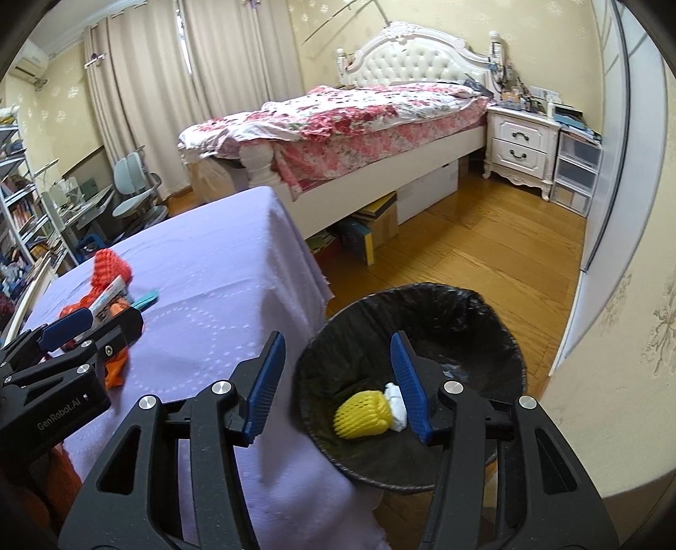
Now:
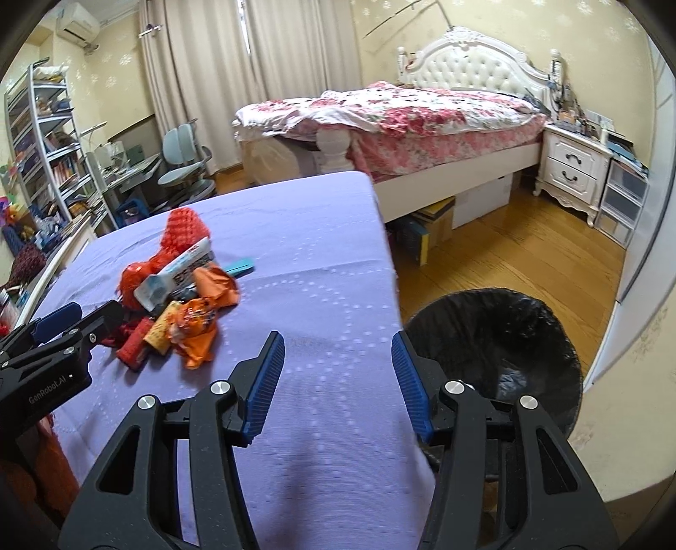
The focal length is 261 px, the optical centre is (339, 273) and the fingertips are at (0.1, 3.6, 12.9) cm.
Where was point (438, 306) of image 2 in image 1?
[353, 310]
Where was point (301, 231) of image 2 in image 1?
[198, 258]
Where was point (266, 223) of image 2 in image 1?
[174, 253]
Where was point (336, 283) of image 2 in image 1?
[212, 307]
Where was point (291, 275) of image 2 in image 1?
[180, 303]
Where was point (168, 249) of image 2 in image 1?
[96, 289]
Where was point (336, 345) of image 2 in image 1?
[202, 366]
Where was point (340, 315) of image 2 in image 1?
[209, 338]
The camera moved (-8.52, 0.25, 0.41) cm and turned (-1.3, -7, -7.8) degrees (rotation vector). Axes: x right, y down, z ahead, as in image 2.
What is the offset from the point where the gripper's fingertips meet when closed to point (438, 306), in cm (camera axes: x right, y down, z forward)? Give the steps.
Match in image 1: (353, 310)
Lens distortion: too large to triangulate
Estimated depth ~ 35.0 cm
Right of the camera ~ 14.1 cm
Down from the camera ~ 4.6 cm
From the fingertips = (right, down, depth) - fingertips = (14.1, 4.6, 35.0) - (0.1, 3.6, 12.9) = (14.0, 1.0, 22.1) cm
Between the fingers? no
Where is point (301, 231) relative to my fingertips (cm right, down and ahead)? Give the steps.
Match in image 1: (198, 258)
Lens distortion: too large to triangulate
Estimated depth ~ 29.1 cm
Right of the camera = (x - centre x) * depth / focal length = (301 - 339) * 29.1 / 261 = -4.2 cm
Down from the camera = (y - centre y) * depth / focal length = (231 - 273) * 29.1 / 261 = -4.7 cm
From the fingertips = (right, down, depth) - fingertips = (-4.2, -4.7, 29.1) - (0.1, 3.6, 12.9) = (-4.3, -8.3, 16.2) cm
Between the fingers? no
